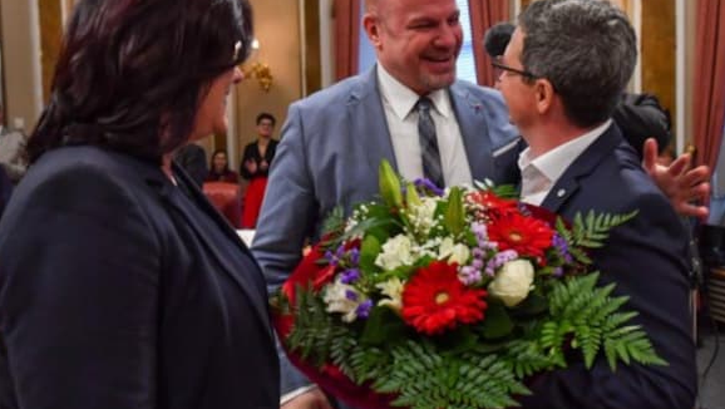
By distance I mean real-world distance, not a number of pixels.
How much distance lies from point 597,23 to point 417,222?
0.44 m

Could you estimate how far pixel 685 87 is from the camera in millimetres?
6466

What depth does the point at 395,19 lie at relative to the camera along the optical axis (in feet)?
6.04

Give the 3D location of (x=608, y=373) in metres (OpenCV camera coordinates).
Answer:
(0.35, 0.24, 1.22)

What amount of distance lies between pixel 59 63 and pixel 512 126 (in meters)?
1.15

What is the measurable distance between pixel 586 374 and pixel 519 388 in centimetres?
16

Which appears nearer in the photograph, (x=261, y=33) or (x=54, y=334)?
(x=54, y=334)

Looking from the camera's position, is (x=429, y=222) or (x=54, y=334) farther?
(x=429, y=222)

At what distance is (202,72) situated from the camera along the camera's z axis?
1.05m

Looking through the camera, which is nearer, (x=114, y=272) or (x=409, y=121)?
(x=114, y=272)

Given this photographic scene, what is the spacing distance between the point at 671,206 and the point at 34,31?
7.98m

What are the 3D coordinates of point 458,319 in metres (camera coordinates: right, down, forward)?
(0.13, 0.15, 1.14)

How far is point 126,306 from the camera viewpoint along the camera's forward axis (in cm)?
92

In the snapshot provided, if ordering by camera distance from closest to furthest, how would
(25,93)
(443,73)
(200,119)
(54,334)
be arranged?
(54,334) < (200,119) < (443,73) < (25,93)

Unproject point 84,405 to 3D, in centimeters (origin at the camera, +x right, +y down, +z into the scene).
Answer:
(-29, 21, 91)

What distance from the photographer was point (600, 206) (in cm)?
131

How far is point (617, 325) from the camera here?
1184mm

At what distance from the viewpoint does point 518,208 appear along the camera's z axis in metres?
1.29

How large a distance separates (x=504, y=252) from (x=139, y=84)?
1.71 ft

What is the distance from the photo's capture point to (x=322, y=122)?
1870 mm

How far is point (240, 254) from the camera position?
1.17 meters

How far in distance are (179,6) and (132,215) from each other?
0.26 m

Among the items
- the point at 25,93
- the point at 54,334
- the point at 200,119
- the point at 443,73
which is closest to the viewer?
the point at 54,334
